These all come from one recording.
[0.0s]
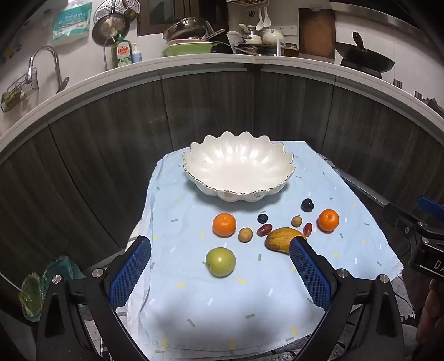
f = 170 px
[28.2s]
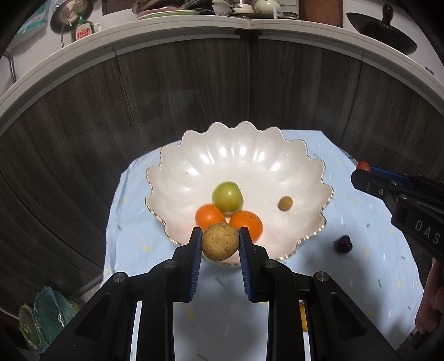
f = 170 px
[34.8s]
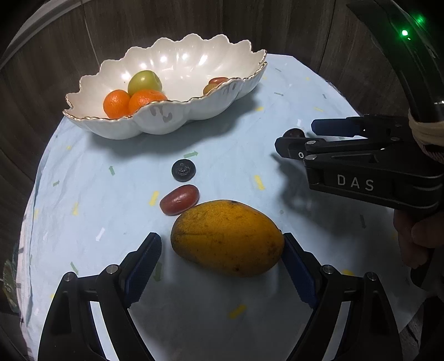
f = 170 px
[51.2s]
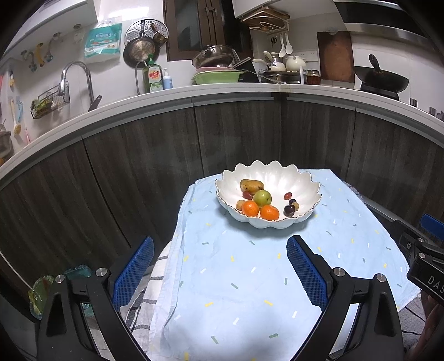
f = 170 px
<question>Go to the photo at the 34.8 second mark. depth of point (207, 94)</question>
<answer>11.8cm</answer>
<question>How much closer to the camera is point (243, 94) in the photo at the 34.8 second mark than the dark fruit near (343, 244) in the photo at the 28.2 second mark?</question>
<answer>2.6cm</answer>
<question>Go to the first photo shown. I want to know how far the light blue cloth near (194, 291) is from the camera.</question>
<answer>23.6cm</answer>
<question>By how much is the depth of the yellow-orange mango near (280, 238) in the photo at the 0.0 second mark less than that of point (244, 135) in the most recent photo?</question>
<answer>41.6cm</answer>
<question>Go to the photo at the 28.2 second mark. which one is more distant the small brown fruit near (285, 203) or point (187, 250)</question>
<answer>The small brown fruit near (285, 203)</answer>
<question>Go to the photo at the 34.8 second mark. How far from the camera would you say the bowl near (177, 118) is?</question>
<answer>13.1cm</answer>
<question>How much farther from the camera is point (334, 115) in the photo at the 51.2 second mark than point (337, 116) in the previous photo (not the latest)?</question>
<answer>30.5cm</answer>
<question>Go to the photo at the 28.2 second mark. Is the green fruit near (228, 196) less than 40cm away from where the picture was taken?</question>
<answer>Yes</answer>
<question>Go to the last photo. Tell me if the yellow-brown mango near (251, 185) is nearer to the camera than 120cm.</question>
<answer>Yes</answer>
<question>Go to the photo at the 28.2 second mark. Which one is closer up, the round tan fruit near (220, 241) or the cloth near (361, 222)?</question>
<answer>The round tan fruit</answer>
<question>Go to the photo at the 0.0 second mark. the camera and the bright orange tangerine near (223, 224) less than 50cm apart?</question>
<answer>Yes</answer>
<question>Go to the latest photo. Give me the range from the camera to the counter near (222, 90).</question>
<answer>53.9cm</answer>
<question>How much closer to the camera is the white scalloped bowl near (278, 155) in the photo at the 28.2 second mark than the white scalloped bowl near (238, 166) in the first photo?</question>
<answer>16.9cm</answer>
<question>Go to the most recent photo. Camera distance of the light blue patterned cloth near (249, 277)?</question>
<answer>28.0cm</answer>
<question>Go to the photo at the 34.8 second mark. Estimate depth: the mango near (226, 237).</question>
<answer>9.4cm</answer>
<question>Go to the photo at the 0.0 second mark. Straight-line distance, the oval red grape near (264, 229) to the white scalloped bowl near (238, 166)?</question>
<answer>22.8cm</answer>
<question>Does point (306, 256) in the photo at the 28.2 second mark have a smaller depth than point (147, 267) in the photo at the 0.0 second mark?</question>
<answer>Yes</answer>
